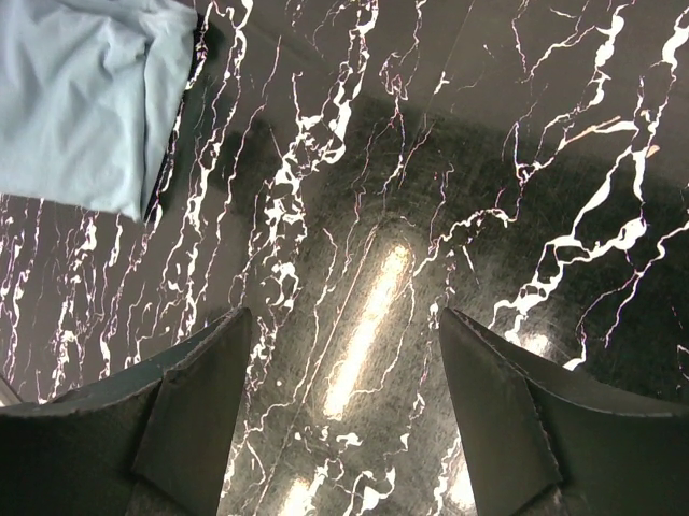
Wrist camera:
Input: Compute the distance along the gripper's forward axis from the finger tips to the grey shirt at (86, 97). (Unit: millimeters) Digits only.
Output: 296
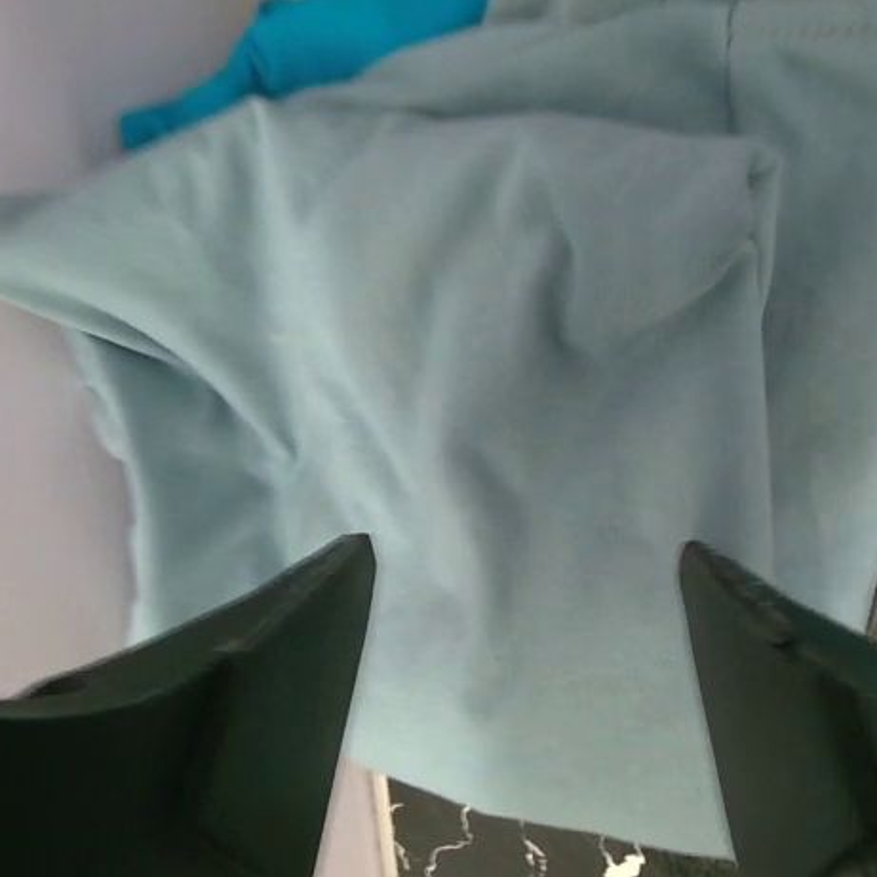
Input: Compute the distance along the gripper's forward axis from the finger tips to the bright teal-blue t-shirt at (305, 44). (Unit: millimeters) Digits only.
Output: 136
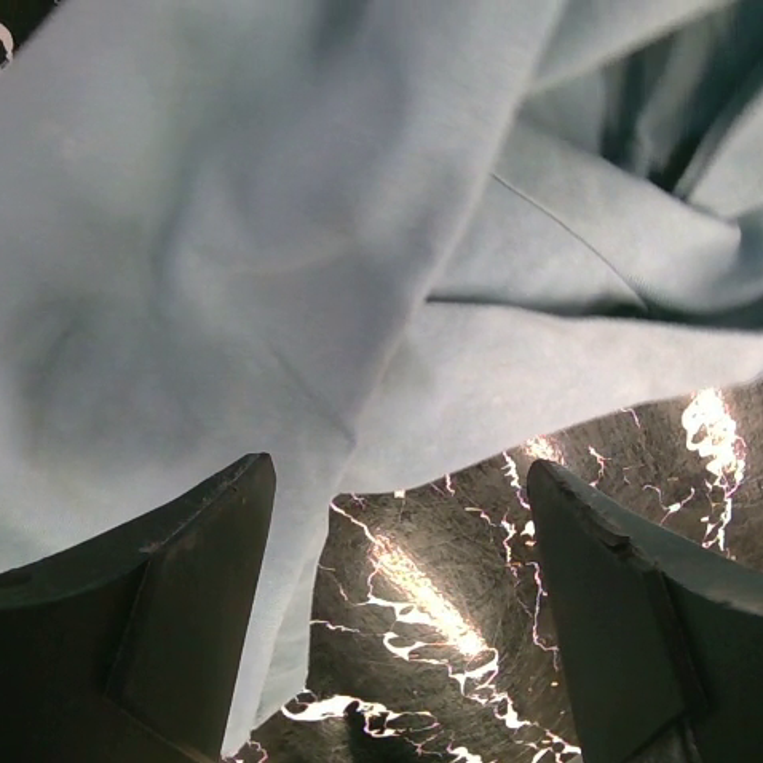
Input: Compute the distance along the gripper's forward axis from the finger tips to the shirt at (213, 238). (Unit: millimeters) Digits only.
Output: 52
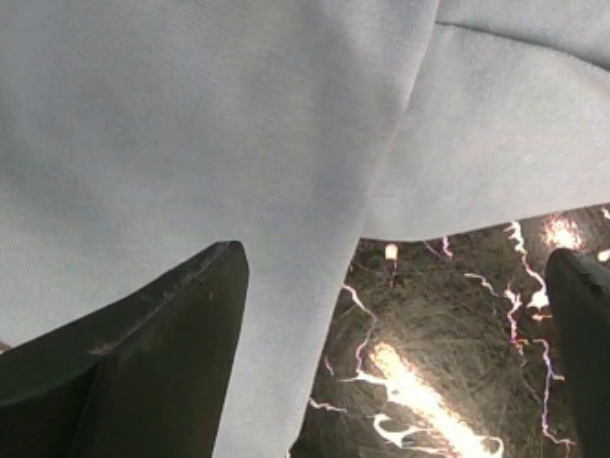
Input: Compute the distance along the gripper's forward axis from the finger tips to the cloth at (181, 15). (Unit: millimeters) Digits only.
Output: 58
